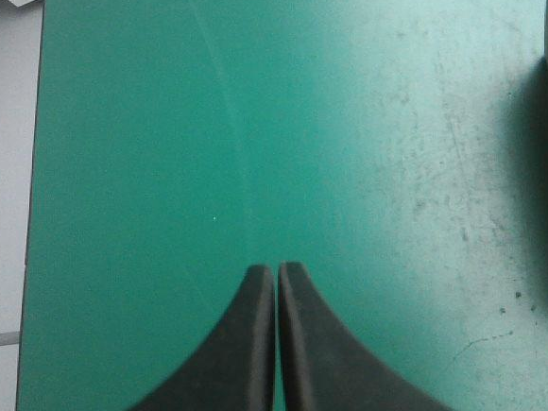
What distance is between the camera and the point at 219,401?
2.55 inches

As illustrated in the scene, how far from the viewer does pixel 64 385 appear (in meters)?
0.362

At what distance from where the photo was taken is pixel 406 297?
0.312m

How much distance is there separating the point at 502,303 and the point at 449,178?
0.085 m

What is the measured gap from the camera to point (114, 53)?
422 millimetres

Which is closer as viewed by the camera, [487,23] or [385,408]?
[385,408]

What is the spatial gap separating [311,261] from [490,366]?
0.411ft

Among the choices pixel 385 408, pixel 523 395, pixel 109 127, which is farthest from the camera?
pixel 109 127

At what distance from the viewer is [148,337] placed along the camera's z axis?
35.1cm

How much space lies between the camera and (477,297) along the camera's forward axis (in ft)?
0.985

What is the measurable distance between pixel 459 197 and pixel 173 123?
23.0 centimetres

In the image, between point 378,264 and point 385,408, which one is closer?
point 385,408

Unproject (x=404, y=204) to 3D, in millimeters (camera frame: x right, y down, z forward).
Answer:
(90, -1, 324)

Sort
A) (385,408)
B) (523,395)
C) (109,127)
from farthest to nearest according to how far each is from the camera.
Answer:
(109,127)
(523,395)
(385,408)

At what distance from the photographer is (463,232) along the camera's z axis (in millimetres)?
310

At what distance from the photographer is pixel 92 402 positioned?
0.354 m

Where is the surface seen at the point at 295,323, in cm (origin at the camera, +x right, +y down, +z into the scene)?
(0.4, 2.2, 8.9)

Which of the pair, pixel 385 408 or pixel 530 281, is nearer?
pixel 385 408

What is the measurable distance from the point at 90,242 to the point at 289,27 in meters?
0.242

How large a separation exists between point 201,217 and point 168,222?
28 millimetres

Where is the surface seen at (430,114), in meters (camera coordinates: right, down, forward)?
(0.112, -0.065, 0.333)

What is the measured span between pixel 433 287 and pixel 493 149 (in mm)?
101

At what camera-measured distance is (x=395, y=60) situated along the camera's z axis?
13.76 inches
